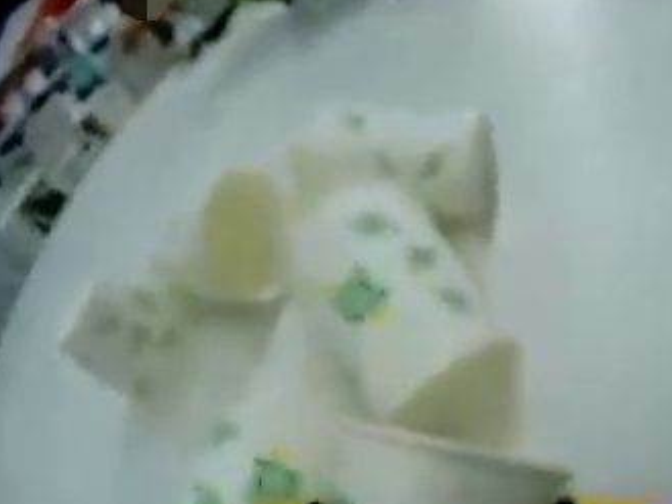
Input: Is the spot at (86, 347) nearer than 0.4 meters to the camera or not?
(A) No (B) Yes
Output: (B) Yes
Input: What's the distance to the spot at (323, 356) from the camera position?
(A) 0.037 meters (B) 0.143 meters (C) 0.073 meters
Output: (B) 0.143 meters
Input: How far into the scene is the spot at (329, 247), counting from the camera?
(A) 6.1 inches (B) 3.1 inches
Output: (A) 6.1 inches
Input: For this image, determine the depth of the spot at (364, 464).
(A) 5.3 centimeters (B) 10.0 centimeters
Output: (B) 10.0 centimeters
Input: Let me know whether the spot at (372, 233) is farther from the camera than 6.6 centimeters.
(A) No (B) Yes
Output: (B) Yes
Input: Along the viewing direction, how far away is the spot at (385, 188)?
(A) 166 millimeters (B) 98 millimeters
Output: (A) 166 millimeters
